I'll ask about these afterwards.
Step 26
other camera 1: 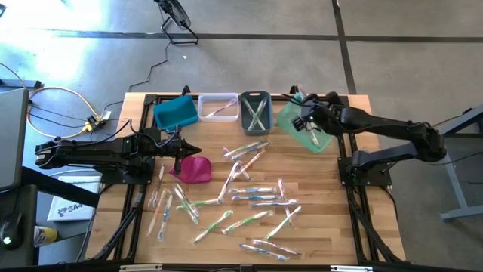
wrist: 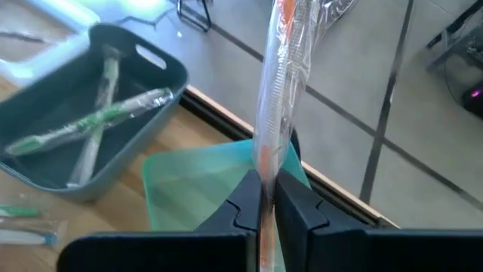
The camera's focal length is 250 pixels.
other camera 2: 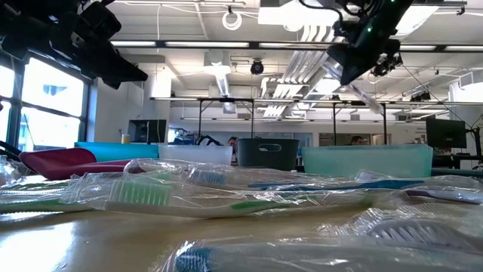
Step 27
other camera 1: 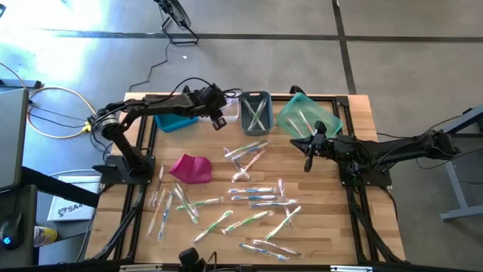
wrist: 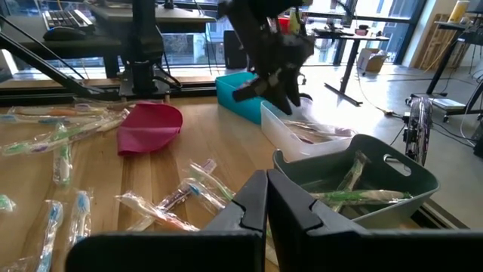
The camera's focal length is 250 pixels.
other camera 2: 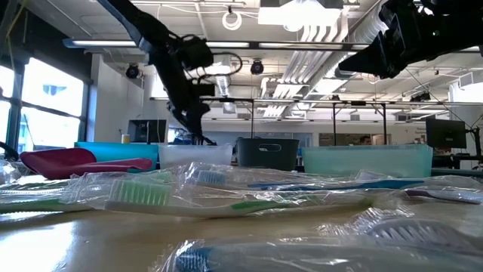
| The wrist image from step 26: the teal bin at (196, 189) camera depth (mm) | 319 |
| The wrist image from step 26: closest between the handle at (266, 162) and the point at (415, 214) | handle at (266, 162) |
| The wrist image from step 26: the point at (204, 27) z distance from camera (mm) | 1815 |
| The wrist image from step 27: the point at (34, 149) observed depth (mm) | 408 |
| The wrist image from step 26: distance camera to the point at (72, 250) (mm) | 34 |
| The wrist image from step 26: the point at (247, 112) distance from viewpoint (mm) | 1560 |
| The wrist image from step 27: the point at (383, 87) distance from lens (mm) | 3649 |
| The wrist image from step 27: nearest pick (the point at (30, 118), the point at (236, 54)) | point at (30, 118) |
